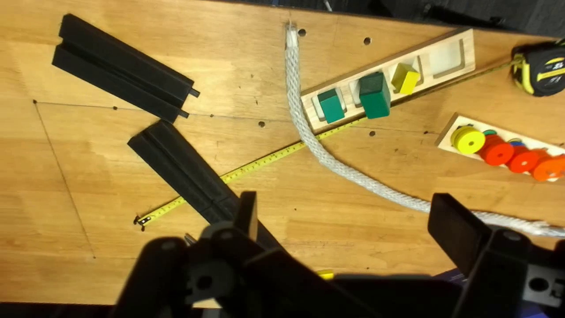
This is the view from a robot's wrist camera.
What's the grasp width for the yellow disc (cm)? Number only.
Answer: 4.5
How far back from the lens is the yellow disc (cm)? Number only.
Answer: 44.9
